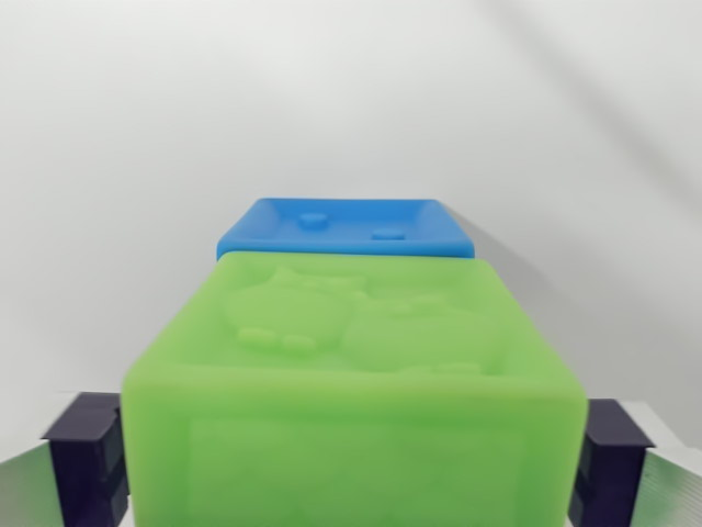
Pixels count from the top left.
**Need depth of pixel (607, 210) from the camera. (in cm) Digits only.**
16.3

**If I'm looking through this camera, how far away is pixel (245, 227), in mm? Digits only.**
121

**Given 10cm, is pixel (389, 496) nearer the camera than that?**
Yes

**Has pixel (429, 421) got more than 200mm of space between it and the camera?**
No

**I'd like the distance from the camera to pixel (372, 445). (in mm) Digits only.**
68

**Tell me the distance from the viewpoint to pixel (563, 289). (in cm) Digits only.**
16.9

